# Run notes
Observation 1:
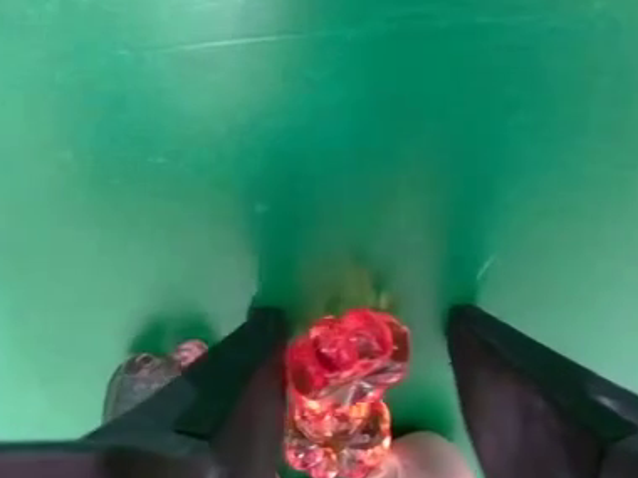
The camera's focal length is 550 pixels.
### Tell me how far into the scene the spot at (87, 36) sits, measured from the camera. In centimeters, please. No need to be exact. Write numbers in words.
Eight centimetres.

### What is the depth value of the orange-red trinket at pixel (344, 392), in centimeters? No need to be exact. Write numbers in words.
Ten centimetres.

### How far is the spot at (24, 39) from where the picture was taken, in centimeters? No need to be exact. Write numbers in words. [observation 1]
Eight centimetres.

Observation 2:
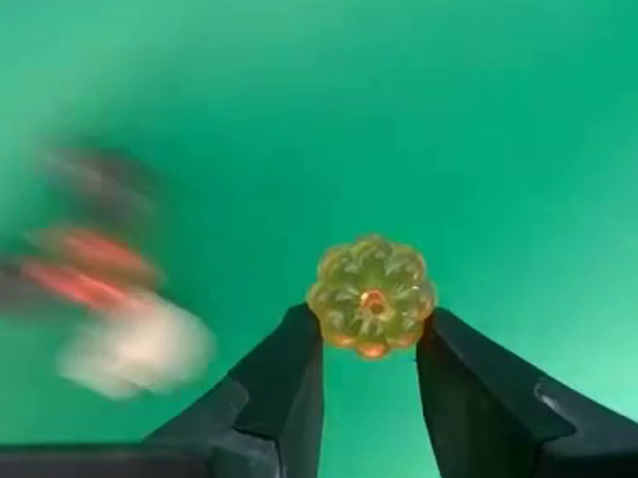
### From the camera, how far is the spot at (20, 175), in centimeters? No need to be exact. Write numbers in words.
Fifteen centimetres.

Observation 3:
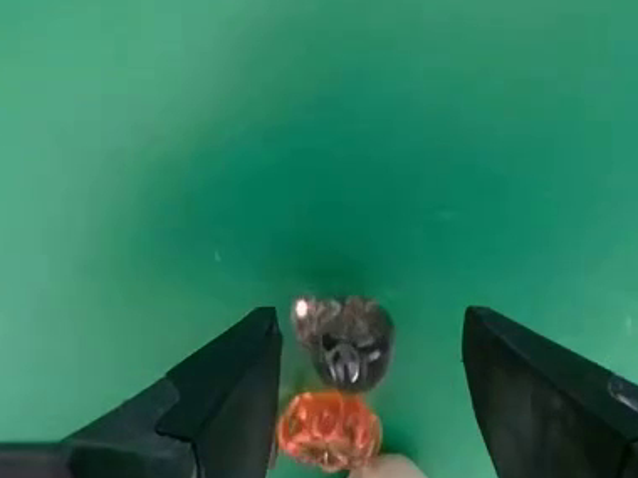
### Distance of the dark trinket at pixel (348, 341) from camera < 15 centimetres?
Yes.

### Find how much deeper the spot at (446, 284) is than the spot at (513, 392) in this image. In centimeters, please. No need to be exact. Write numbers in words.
Four centimetres.

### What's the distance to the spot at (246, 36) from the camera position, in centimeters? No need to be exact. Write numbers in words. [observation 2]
Sixteen centimetres.

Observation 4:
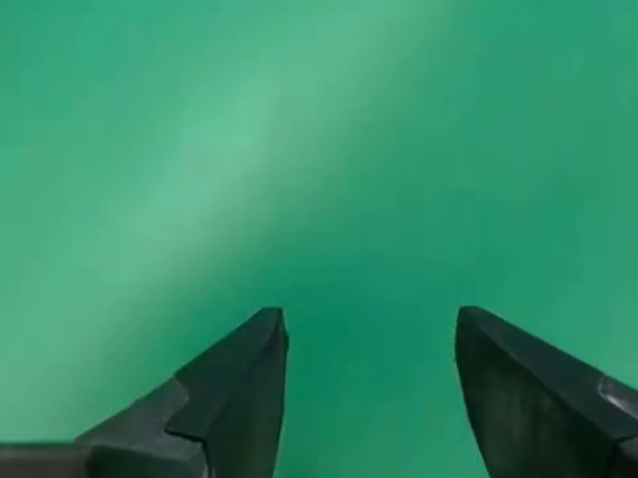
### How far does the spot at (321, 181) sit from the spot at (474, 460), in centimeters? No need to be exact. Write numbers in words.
Nine centimetres.

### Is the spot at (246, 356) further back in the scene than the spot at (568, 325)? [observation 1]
No.

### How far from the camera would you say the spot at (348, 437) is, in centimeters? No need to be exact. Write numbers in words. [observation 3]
Twelve centimetres.

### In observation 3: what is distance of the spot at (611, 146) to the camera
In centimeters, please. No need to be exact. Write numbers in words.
Eleven centimetres.

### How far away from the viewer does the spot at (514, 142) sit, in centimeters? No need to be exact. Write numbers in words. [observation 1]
Nine centimetres.

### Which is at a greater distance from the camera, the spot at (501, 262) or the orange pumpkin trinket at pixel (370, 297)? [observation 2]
The spot at (501, 262).

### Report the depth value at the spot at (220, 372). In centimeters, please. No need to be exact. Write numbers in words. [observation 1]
Eight centimetres.

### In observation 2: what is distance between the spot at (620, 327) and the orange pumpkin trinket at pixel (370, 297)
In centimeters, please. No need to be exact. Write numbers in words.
Fifteen centimetres.

